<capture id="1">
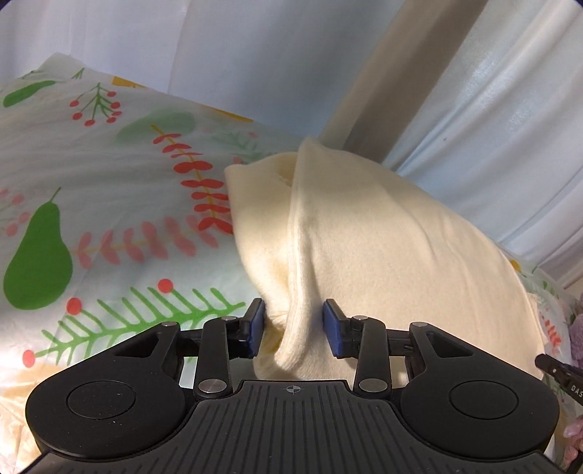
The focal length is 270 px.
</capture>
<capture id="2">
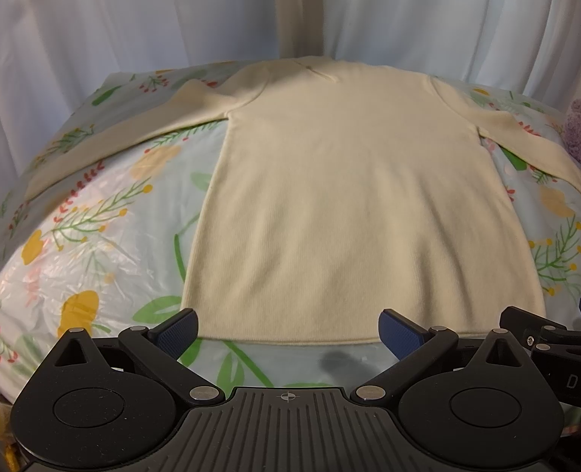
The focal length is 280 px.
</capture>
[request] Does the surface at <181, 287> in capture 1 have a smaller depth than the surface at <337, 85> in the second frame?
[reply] Yes
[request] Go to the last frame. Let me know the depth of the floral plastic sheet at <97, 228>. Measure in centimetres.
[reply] 29.0 centimeters
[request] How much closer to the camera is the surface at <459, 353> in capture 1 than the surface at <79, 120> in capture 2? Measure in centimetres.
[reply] 40.3 centimeters
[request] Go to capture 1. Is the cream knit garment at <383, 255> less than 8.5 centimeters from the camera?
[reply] No
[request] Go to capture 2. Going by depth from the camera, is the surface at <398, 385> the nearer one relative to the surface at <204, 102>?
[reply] Yes
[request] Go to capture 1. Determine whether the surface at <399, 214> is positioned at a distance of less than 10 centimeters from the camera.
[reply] No
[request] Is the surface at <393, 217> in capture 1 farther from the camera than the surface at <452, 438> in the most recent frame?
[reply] Yes
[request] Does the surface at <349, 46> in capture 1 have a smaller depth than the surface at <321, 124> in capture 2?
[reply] Yes
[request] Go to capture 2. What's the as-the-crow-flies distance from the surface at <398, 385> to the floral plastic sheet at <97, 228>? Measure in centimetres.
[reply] 35.3 centimeters
